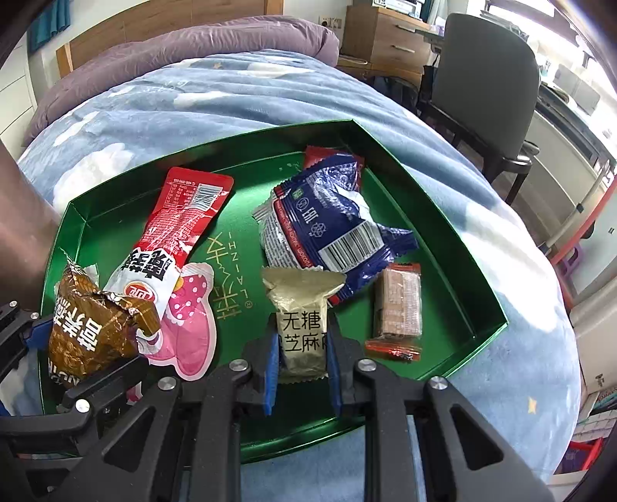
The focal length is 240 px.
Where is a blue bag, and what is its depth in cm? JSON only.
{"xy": [331, 224], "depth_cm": 11.9}
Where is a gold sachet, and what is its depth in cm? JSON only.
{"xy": [303, 309], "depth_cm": 10.1}
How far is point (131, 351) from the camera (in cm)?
8.0
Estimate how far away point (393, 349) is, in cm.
11.4
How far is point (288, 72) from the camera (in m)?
0.393
